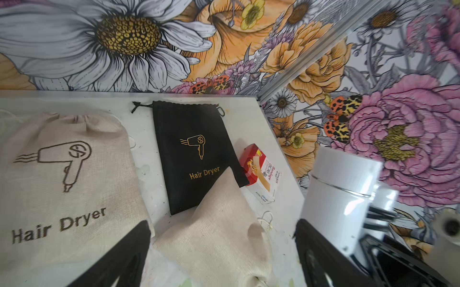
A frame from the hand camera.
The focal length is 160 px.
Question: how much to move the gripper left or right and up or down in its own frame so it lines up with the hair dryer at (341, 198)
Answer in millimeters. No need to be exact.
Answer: right: 133 millimeters; down: 52 millimeters

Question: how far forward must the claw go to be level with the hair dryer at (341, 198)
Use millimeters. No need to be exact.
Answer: roughly 73 millimeters

